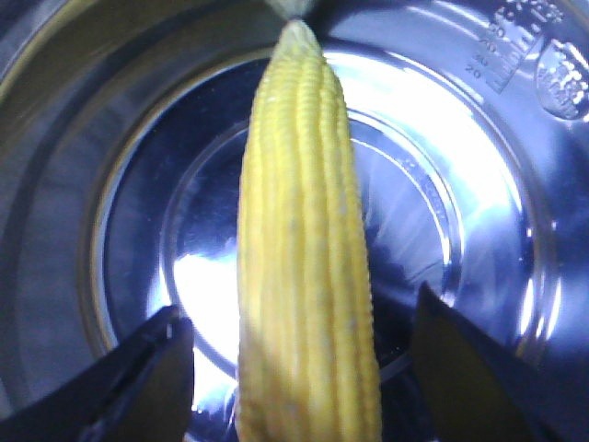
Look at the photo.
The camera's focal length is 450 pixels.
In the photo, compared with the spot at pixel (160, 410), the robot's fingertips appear higher.
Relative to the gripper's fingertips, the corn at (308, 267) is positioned 0.1 centimeters to the right, 1.7 centimeters up and 0.4 centimeters forward.
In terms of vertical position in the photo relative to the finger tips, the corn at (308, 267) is further up.
